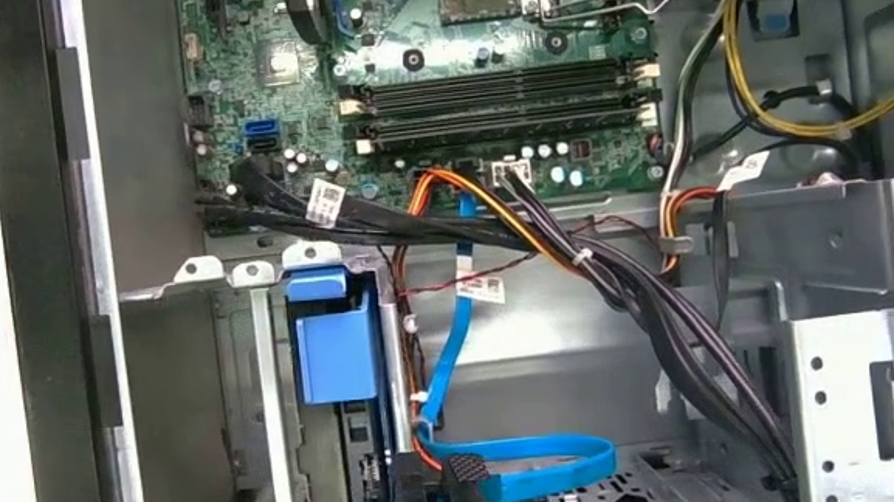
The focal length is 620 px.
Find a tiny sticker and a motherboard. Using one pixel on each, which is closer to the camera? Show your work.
Tiny sticker: at (327, 195), depth ≈ 25.1 cm
Motherboard: at (389, 22), depth ≈ 32.4 cm
Compare the depths: 25.1 < 32.4
Answer: tiny sticker
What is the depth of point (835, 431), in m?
0.18
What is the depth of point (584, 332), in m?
0.34
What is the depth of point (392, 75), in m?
0.32
